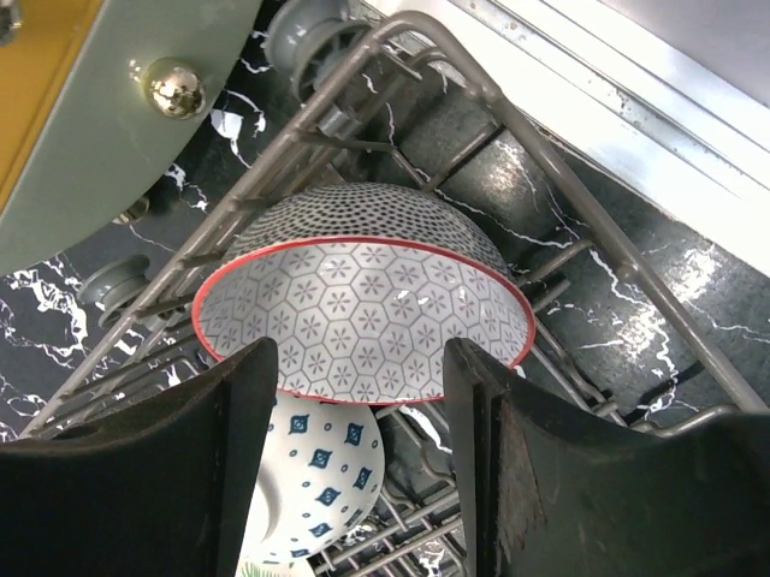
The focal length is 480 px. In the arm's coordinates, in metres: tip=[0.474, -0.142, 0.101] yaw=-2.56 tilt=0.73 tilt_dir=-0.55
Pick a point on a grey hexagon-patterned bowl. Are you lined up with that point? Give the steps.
Grey hexagon-patterned bowl: pixel (362, 275)
Spot straight below the gripper: (417, 298)
Error right in the image ≈ -0.023 m
Error up in the image ≈ 0.010 m
Image right, in the arm's axes = (cos(yaw), sin(yaw)) = (cos(-2.56), sin(-2.56)) = (-0.836, -0.549)
Image up, in the arm's axes = (-sin(yaw), cos(yaw)) = (0.549, -0.836)
Move = error right × image right + error up × image up = -0.023 × (-0.836, -0.549) + 0.010 × (0.549, -0.836) = (0.025, 0.004) m
Target = tip + move = (0.474, -0.142) + (0.025, 0.004) = (0.499, -0.138) m
Distance to move = √(0.025² + 0.004²) = 0.025 m
Lined up (within 0.02 m)? 0.025 ≥ 0.02, so no
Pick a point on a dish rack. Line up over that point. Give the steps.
Dish rack: pixel (321, 131)
Spot straight below the gripper: (417, 298)
Error right in the image ≈ -0.011 m
Error up in the image ≈ 0.066 m
Image right, in the arm's axes = (cos(yaw), sin(yaw)) = (cos(-2.56), sin(-2.56)) = (-0.836, -0.549)
Image up, in the arm's axes = (-sin(yaw), cos(yaw)) = (0.549, -0.836)
Move = error right × image right + error up × image up = -0.011 × (-0.836, -0.549) + 0.066 × (0.549, -0.836) = (0.045, -0.049) m
Target = tip + move = (0.474, -0.142) + (0.045, -0.049) = (0.519, -0.191) m
Distance to move = √(0.045² + (-0.049)²) = 0.067 m
Lined up to begin with (within 0.02 m)? 0.067 ≥ 0.02, so no
